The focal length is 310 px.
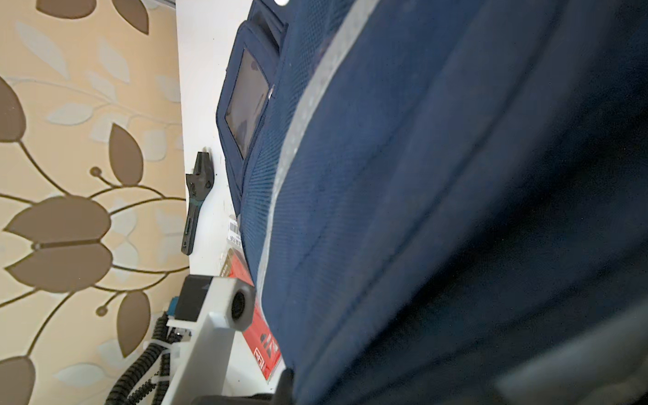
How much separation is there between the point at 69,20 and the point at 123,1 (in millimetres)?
108

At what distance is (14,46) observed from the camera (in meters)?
0.47

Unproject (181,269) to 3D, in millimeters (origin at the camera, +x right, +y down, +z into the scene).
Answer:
(-301, 132, 636)

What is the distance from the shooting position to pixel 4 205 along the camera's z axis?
0.45 m

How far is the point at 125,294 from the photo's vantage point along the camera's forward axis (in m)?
0.56

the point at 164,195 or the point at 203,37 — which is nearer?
the point at 203,37

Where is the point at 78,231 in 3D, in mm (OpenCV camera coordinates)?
(-426, 47, 516)

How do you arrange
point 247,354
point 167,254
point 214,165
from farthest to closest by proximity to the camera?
point 167,254 > point 214,165 > point 247,354

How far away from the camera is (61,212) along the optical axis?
0.50m

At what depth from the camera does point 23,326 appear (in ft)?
1.50

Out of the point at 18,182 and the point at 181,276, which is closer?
the point at 18,182

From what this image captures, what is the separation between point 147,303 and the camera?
1.925ft

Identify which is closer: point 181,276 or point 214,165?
point 214,165

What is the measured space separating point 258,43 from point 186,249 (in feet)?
1.24

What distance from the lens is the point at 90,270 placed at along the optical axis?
525 millimetres

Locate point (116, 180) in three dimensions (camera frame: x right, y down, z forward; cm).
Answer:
(-39.0, -3.9, 56.4)

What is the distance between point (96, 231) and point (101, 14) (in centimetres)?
38.1

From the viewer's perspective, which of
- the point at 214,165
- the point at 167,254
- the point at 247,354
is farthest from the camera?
the point at 167,254

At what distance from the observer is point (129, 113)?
58.9cm

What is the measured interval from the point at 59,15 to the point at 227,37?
32.5 centimetres

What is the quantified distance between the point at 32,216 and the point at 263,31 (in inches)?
18.30

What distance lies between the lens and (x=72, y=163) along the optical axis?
518mm

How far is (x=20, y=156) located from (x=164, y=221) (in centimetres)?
23.8
